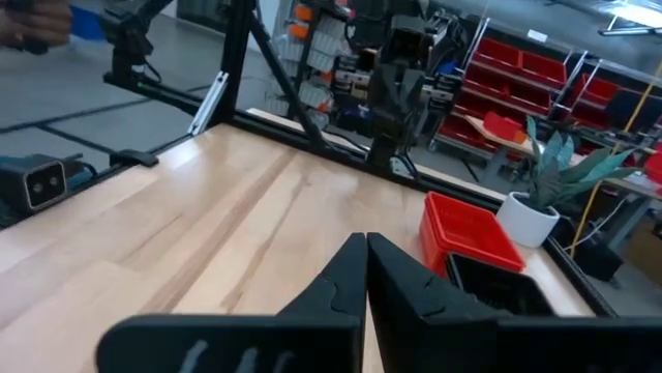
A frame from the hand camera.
estimated 3D distance, the surface at column 391, row 187 to the surface at column 633, row 76 ... 168.9 inches
more remote of the surface at column 409, row 312 and the surface at column 391, row 187 ... The surface at column 391, row 187
the surface at column 144, row 270 camera depth ... 12.6 inches
lens-to-surface at column 71, row 128 distance ... 85.4 inches
farther from lens, the surface at column 633, row 76 or the surface at column 335, row 195 ... The surface at column 633, row 76
